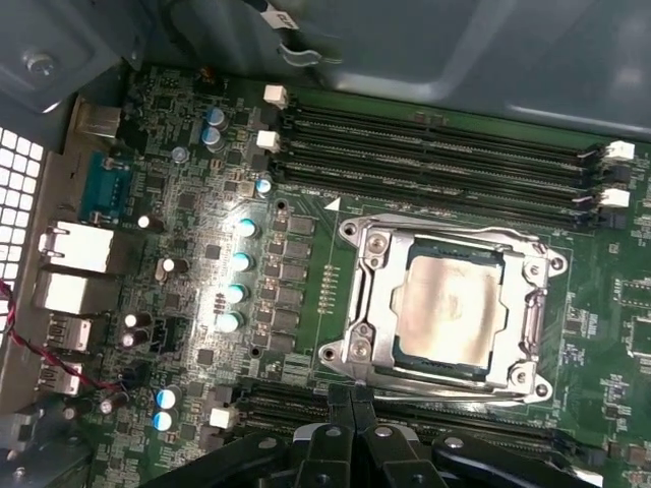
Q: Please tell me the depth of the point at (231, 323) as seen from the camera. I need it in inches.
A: approximately 6.7 in
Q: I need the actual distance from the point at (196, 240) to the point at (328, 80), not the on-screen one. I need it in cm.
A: approximately 9.4 cm
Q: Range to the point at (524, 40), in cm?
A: approximately 13.3 cm
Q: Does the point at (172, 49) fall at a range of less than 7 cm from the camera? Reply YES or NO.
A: NO
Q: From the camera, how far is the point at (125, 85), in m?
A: approximately 0.186 m
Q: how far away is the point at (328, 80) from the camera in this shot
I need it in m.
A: approximately 0.184 m
